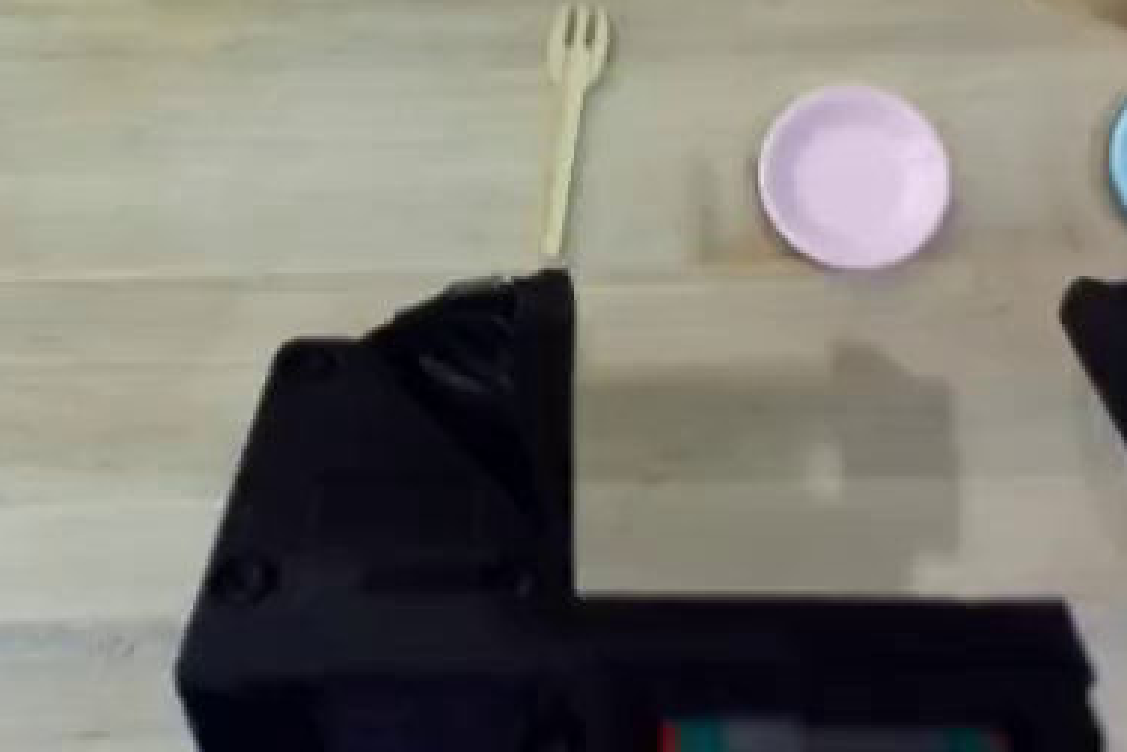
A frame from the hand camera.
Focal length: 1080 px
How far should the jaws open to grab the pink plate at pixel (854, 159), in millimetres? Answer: Approximately 79 millimetres.
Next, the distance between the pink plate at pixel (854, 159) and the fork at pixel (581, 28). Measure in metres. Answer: Approximately 0.131 metres.
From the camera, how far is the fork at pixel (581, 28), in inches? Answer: Approximately 18.8 inches.
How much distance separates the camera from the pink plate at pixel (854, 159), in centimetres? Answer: Approximately 45.9 centimetres.
